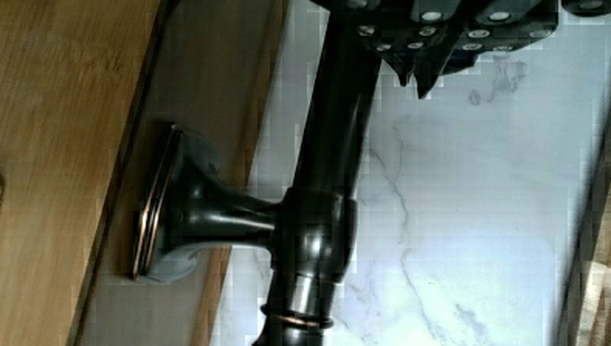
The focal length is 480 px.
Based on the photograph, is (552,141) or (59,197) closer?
(59,197)

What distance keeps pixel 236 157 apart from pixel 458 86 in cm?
11.2

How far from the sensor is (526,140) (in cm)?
22.1

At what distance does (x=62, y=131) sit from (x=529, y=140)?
194mm

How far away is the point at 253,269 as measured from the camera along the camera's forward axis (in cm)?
21.9

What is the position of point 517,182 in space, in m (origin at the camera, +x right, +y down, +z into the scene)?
(0.097, 0.004, 0.218)

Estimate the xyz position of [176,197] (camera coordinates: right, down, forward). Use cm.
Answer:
(-3.6, 0.7, 13.3)

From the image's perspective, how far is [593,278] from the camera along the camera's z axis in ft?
0.65

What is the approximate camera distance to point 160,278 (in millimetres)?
144

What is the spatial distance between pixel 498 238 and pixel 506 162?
0.116 feet

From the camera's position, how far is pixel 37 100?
0.11 metres

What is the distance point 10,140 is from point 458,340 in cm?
18.5

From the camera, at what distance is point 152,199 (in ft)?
0.43

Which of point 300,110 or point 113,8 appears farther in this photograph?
point 300,110

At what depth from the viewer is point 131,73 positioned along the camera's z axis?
0.377ft

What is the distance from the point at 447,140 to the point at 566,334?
97 millimetres

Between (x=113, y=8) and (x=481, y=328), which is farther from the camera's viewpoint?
(x=481, y=328)

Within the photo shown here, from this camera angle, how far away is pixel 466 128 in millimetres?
225

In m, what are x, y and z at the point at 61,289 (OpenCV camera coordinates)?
(-0.056, 0.027, 0.113)

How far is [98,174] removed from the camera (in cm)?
11.4
